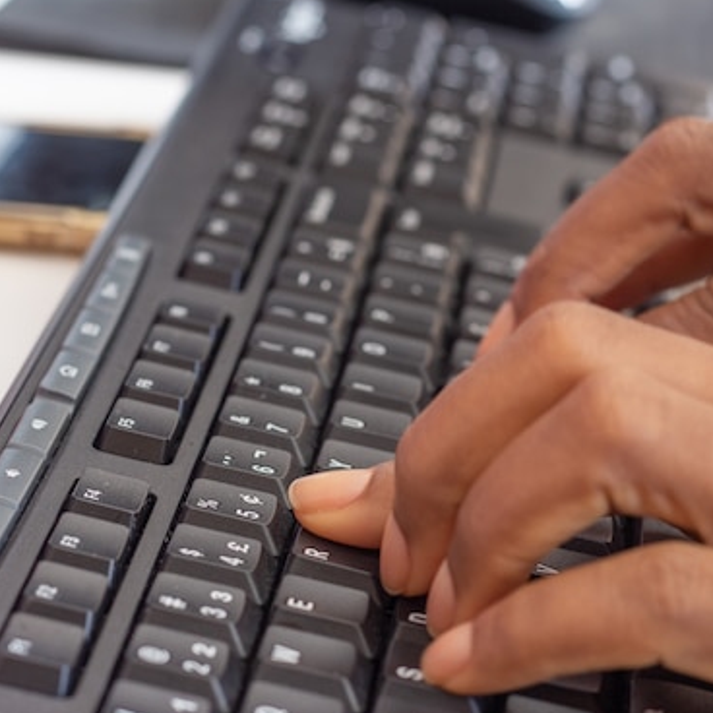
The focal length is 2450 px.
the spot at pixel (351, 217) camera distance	488 millimeters
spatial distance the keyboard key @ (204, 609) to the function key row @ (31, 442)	47 millimeters
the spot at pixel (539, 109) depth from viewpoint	551 millimeters
